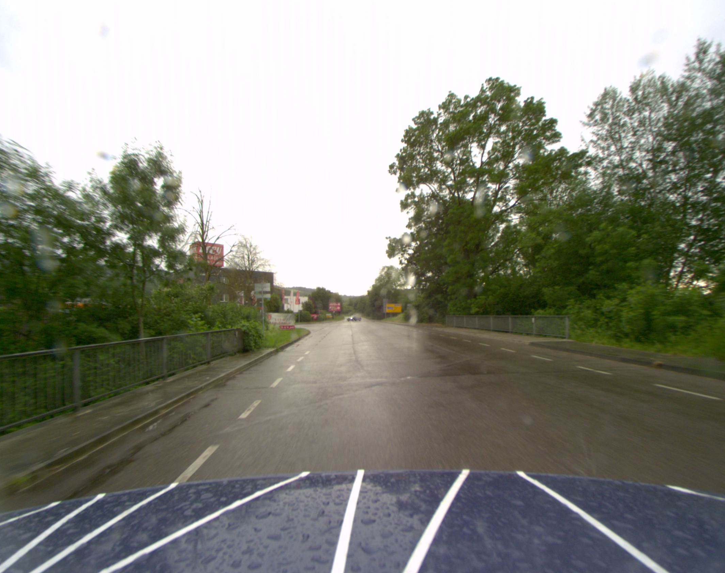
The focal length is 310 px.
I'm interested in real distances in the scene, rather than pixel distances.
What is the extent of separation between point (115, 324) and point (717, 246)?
32.3 meters

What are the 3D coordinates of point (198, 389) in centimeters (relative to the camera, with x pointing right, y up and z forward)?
(-354, -225, 654)

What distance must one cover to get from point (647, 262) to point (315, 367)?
16990 millimetres

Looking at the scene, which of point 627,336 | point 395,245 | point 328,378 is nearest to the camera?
point 328,378

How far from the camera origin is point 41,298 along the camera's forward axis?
8.65 metres

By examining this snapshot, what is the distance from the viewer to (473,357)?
10.5 meters

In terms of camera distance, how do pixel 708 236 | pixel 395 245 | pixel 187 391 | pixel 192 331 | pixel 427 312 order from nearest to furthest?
pixel 187 391
pixel 192 331
pixel 708 236
pixel 395 245
pixel 427 312

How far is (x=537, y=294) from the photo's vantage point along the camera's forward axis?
1025 inches

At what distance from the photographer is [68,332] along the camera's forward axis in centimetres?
865

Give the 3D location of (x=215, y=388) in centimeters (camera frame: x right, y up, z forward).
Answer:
(-339, -236, 700)

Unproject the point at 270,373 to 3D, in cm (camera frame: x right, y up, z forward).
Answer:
(-272, -257, 899)

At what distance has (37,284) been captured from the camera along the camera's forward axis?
8676 mm

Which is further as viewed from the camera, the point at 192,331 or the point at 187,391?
the point at 192,331

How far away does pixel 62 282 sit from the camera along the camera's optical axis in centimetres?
858

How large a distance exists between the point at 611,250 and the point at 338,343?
1528 centimetres

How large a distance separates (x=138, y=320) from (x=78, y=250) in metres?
2.85

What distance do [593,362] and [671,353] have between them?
6.44 ft

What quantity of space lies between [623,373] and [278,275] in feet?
100

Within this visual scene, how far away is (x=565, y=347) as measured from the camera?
42.0 feet

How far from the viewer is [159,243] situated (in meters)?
11.2

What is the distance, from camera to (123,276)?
10701 millimetres

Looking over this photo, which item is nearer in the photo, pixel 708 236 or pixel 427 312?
pixel 708 236

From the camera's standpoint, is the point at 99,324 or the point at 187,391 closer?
the point at 187,391
